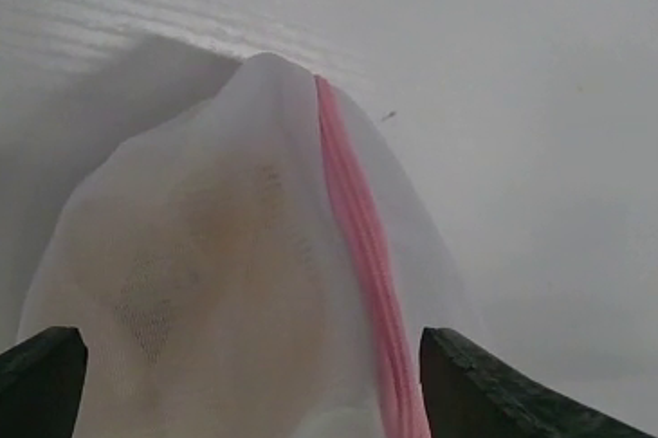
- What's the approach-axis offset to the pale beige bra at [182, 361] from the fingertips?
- 47mm or so.
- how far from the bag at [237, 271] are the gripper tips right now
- Distance is 95mm.
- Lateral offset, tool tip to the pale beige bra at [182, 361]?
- It's 27mm to the left.
